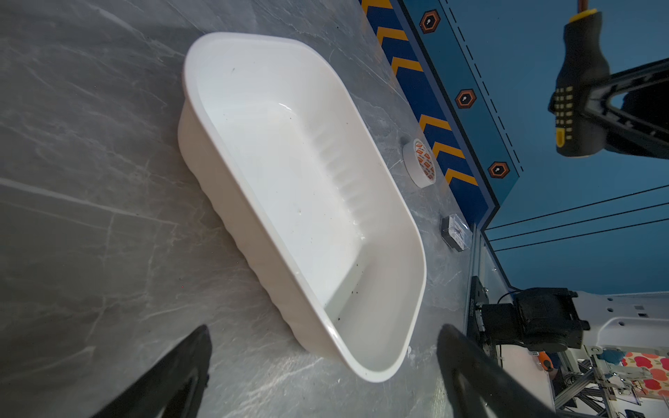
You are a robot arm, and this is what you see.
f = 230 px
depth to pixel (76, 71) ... 143 millimeters.
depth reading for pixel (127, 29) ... 172 millimeters.
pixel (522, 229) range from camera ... 676 millimeters.
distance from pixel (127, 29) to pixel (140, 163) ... 101 millimeters.
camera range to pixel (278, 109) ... 254 millimeters.
